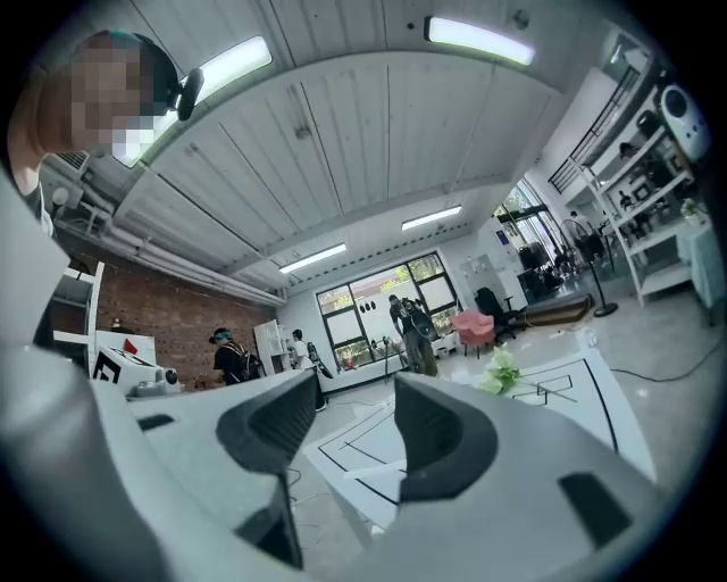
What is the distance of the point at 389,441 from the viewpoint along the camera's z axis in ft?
1.295

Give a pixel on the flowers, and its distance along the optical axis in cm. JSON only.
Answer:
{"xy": [499, 374], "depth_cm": 37.6}

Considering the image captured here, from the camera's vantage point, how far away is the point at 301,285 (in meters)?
4.359

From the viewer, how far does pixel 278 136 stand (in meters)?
1.163

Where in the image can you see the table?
(374, 459)

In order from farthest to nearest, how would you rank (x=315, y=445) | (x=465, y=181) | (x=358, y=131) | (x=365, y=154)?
(x=465, y=181)
(x=365, y=154)
(x=358, y=131)
(x=315, y=445)

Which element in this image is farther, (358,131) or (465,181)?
(465,181)

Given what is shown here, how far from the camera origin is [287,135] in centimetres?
118.3

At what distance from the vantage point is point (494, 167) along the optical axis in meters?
2.170

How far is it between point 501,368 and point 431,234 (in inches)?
167.80

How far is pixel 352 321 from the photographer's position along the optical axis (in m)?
4.035

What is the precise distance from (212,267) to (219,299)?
0.577 m

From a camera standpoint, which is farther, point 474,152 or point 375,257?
point 375,257

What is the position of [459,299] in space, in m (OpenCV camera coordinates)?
(2.393, 0.223, 3.677)

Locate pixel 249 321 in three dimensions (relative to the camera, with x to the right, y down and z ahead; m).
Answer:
(-2.255, 0.651, 3.227)

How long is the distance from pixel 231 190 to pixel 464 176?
11.132ft

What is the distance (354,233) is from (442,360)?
118.84 inches

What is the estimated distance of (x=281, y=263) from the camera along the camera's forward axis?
319.0cm

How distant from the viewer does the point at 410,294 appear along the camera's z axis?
157.47 inches
